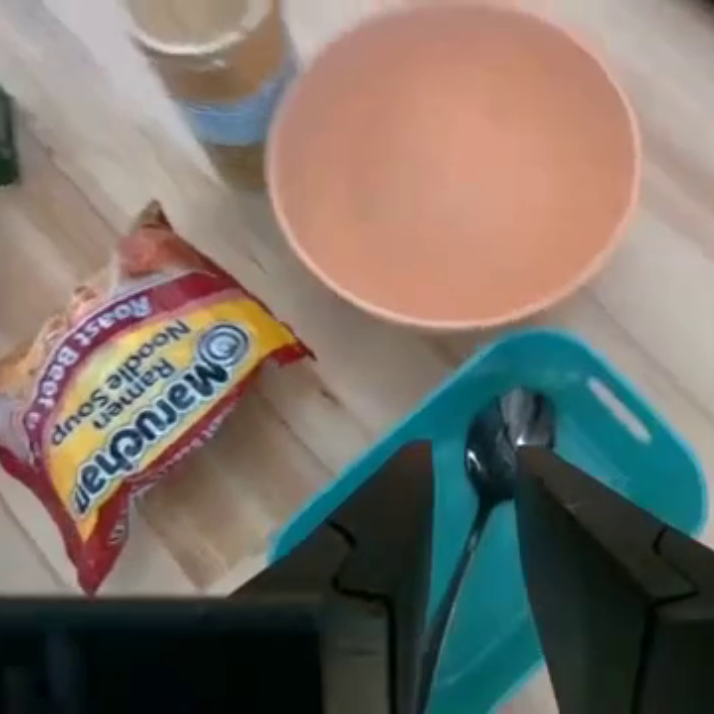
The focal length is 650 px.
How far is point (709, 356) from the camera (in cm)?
31.0
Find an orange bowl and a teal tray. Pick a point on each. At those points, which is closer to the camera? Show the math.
Orange bowl: pixel (453, 149), depth ≈ 31.9 cm
Teal tray: pixel (617, 439), depth ≈ 27.5 cm
Depths: 27.5 < 31.9
Closer to the camera: teal tray
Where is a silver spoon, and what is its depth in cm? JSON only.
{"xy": [510, 425], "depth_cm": 28.1}
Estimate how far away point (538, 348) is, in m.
0.26
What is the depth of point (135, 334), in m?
0.27
